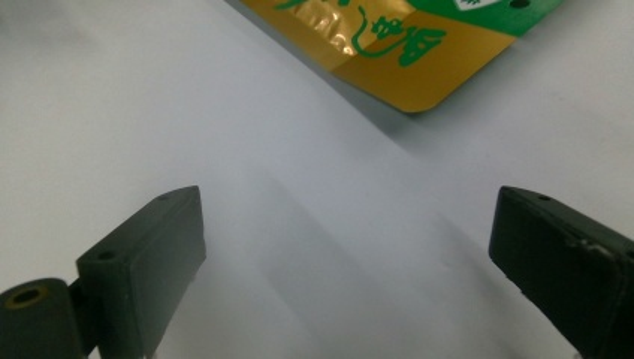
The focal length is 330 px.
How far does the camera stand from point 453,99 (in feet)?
0.458

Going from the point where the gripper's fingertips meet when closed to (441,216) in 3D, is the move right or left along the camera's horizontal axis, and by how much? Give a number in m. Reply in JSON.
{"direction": "right", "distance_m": 0.037}

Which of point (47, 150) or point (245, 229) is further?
point (47, 150)

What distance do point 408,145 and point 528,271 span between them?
6.8 centimetres

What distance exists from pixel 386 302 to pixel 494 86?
4.06 inches

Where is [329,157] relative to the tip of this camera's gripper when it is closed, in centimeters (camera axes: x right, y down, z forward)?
(-0.3, -1.5, 2.2)

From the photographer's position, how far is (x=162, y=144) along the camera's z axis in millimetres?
147

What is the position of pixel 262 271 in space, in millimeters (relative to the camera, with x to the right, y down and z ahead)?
(-19, 33, 116)

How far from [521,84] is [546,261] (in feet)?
0.323

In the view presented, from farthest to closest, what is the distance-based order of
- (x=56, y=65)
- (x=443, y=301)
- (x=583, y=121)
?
(x=56, y=65) → (x=583, y=121) → (x=443, y=301)

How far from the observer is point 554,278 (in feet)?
0.224

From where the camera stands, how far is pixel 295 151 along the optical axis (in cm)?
13.7

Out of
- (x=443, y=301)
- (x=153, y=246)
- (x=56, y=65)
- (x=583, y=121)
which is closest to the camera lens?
(x=153, y=246)

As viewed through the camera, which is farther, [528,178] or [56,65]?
[56,65]

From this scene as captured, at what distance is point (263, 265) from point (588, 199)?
118 millimetres

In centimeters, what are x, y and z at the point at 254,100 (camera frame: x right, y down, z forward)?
(-2.9, -3.7, 15.2)

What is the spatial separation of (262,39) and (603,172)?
16.0 centimetres

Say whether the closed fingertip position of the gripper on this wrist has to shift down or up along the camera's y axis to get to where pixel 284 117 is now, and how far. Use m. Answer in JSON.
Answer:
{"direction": "up", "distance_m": 0.034}

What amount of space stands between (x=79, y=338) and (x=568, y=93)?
17.7cm

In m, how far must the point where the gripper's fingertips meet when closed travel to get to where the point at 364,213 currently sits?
0.014

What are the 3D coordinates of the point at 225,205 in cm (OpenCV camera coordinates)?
(-3.6, 1.1, 13.0)

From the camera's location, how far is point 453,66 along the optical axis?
130 mm

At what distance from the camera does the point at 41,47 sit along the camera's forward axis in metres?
0.190

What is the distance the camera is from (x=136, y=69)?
6.75 inches

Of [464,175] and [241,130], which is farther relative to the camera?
[241,130]

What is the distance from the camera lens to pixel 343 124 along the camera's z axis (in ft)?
0.461

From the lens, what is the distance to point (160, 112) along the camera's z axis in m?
0.156
